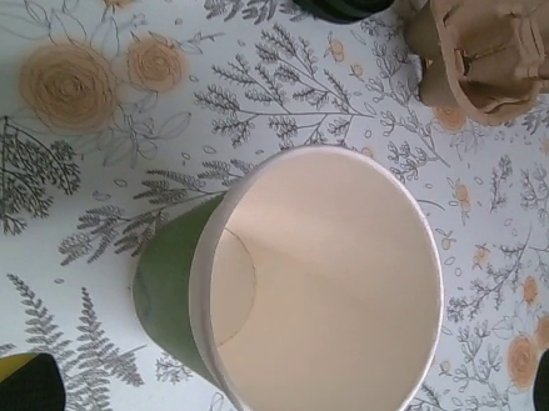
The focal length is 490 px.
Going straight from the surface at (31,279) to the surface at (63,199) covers 1.4 inches.
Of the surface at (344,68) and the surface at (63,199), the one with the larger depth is the surface at (344,68).
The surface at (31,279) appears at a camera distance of 7.8 inches.
